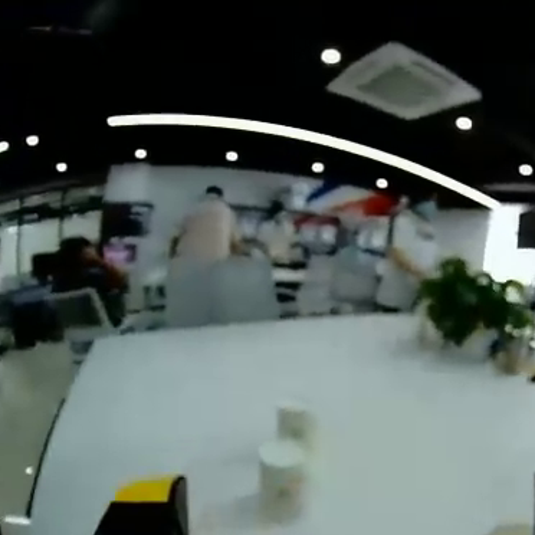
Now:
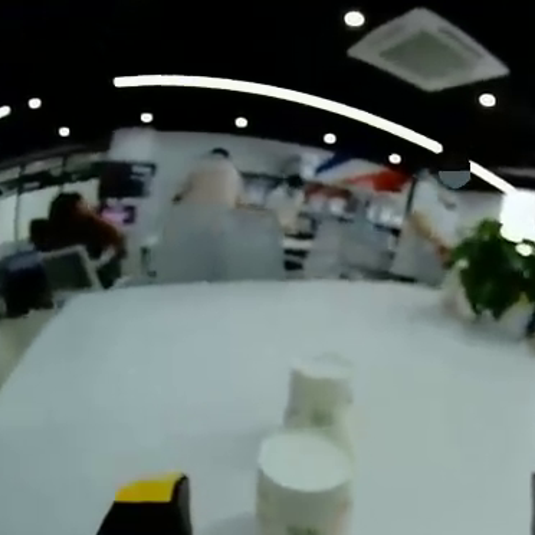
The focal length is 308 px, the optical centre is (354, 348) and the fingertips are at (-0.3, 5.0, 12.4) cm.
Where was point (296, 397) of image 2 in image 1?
[282, 427]
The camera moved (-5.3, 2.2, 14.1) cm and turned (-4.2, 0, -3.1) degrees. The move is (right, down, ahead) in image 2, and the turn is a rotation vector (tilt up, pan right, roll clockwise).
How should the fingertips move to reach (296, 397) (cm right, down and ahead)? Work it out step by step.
In image 1: (282, 427)
Lens distortion: too large to triangulate
Depth: about 25.1 cm
Right of the camera = (x - centre x) * depth / focal length = (296 - 354) * 25.1 / 308 = -4.7 cm
Down from the camera = (y - centre y) * depth / focal length = (397 - 348) * 25.1 / 308 = 4.0 cm
Offset = (right, down, depth) - fingertips = (-4.7, 4.0, 25.1) - (-0.3, 5.0, 12.4) = (-4.4, -1.0, 12.7) cm
Between the fingers? no
